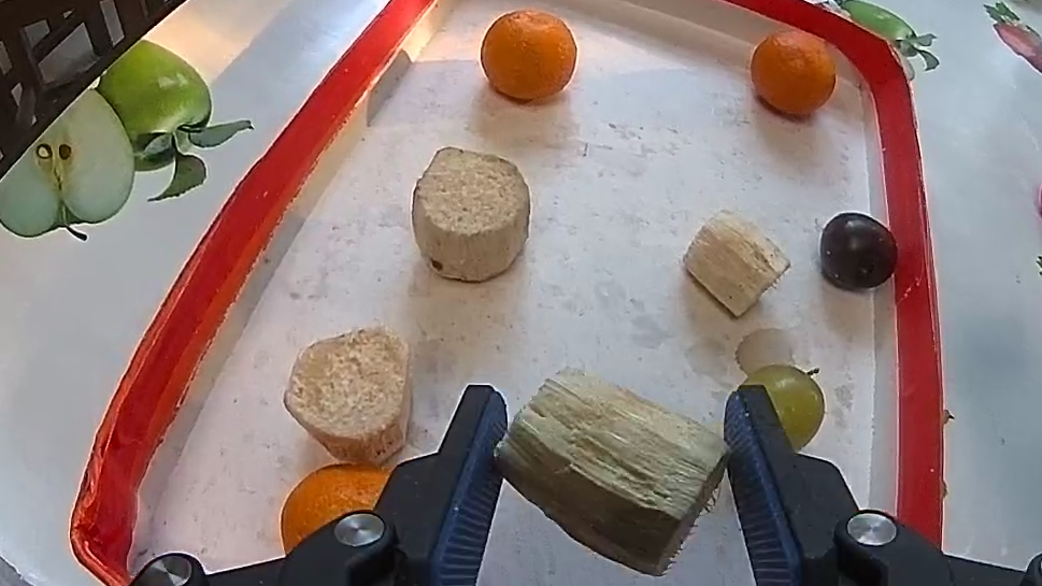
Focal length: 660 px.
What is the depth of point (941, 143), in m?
0.299
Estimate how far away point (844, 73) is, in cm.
29.3
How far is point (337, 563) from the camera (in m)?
0.068
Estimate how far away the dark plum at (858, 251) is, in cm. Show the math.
Physical size ≈ 2.8 cm
Endpoints: (858, 213), (858, 293)
Size in the image = 293 - 213 = 80 px
Distance from the camera = focal length · physical size / size in the image = 660 · 2.8 / 80 = 23.1 cm
